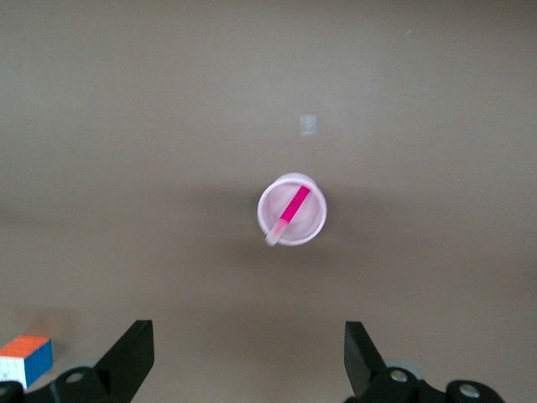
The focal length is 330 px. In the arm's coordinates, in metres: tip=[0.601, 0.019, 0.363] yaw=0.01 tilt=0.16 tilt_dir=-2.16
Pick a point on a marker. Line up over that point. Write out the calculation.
Marker: at (293, 204)
Where the gripper would land: (284, 197)
Offset right in the image ~ 0.014 m
Offset up in the image ~ -0.004 m
Image right, in the arm's axes = (cos(yaw), sin(yaw)) = (cos(0.01), sin(0.01)) = (1.000, 0.010)
Image up, in the arm's axes = (-sin(yaw), cos(yaw)) = (-0.010, 1.000)
Move = offset right * image right + offset up * image up = 0.014 * (1.000, 0.010) + (-0.004) * (-0.010, 1.000) = (0.014, -0.004) m
Goal = tip + move = (0.601, 0.019) + (0.014, -0.004) = (0.615, 0.015) m
Length of the move = sqrt(0.014**2 + (-0.004)**2) = 0.015 m
Lined up before the move (within 0.02 m)? 0.015 < 0.02, so yes
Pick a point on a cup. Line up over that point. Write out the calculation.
Cup: at (313, 226)
Where the gripper would land: (284, 197)
Offset right in the image ~ 0.043 m
Offset up in the image ~ -0.034 m
Image right, in the arm's axes = (cos(yaw), sin(yaw)) = (cos(0.01), sin(0.01)) = (1.000, 0.010)
Image up, in the arm's axes = (-sin(yaw), cos(yaw)) = (-0.010, 1.000)
Move = offset right * image right + offset up * image up = 0.043 * (1.000, 0.010) + (-0.034) * (-0.010, 1.000) = (0.043, -0.034) m
Goal = tip + move = (0.601, 0.019) + (0.043, -0.034) = (0.644, -0.015) m
Length of the move = sqrt(0.043**2 + (-0.034)**2) = 0.055 m
Lined up before the move (within 0.02 m)? 0.055 >= 0.02, so no
